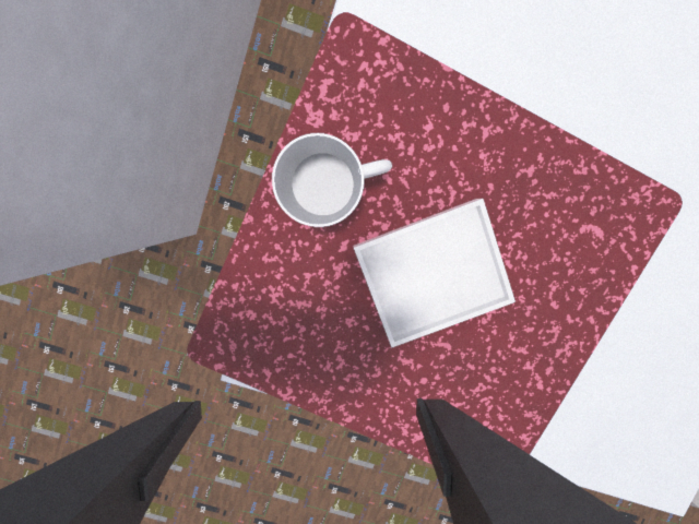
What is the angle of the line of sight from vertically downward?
about 10 degrees

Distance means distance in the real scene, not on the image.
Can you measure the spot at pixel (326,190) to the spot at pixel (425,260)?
about 13.1 centimeters

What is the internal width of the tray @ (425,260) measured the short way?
about 10.8 centimeters

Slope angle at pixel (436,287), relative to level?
about 0 degrees

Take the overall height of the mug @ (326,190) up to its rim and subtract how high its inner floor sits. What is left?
about 9.5 centimeters

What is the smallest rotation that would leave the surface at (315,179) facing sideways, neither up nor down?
about 90 degrees

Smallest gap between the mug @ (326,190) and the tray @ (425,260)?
about 3.8 centimeters

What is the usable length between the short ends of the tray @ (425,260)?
about 13.3 centimeters

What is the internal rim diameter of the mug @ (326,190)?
about 7.1 centimeters

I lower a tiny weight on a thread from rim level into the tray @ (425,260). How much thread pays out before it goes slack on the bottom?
about 1.3 centimeters

